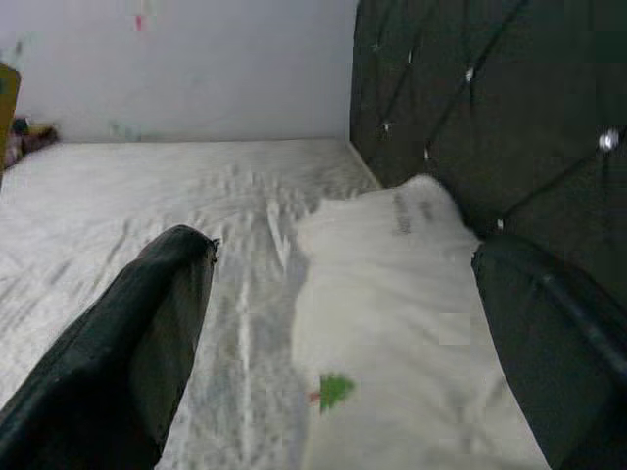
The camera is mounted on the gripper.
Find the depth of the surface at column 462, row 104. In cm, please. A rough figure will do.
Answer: ~67 centimeters
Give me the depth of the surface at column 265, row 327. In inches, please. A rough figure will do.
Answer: ~26 inches
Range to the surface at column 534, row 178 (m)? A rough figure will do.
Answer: ~0.51 meters
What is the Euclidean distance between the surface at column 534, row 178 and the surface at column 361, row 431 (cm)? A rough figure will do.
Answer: ~37 centimeters
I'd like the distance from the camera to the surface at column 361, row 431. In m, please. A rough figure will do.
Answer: ~0.37 meters
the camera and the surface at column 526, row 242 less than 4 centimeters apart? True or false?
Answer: False
